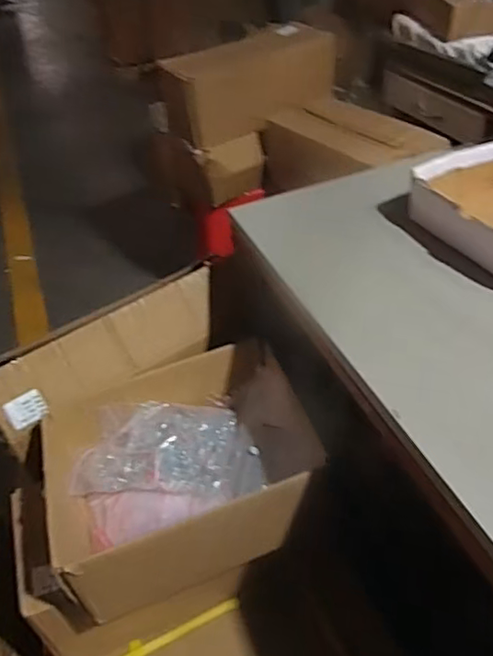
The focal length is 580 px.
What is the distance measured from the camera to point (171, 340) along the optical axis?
0.874m

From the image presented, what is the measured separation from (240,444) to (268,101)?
884 mm

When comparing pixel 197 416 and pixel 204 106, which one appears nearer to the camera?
pixel 197 416

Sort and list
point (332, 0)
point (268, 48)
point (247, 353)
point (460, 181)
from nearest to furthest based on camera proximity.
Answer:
point (460, 181)
point (247, 353)
point (268, 48)
point (332, 0)

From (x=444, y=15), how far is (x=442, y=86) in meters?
0.147

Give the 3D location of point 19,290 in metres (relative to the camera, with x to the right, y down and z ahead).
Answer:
(-0.780, -0.130, 2.021)

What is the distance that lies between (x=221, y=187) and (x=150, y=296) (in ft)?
2.041

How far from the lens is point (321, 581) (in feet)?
2.553

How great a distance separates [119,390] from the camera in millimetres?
796

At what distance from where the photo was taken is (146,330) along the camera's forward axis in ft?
2.835

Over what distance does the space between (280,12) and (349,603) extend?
8.266ft

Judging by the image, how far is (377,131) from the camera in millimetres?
1248

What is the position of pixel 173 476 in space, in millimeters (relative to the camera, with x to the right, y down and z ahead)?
(-93, 191, 747)

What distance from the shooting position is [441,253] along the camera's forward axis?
70.2cm

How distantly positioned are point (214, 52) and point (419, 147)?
0.504 meters

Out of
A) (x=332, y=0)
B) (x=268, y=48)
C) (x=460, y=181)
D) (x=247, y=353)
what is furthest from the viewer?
(x=332, y=0)

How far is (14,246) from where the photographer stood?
235.5 centimetres

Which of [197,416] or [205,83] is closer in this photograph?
[197,416]

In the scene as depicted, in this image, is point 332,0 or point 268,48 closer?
point 268,48

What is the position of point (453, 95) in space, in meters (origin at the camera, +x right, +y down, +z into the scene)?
(0.462, -0.519, 1.261)

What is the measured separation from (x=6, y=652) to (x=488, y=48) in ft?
4.655

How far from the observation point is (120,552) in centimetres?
62.9

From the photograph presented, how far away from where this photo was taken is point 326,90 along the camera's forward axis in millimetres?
1325
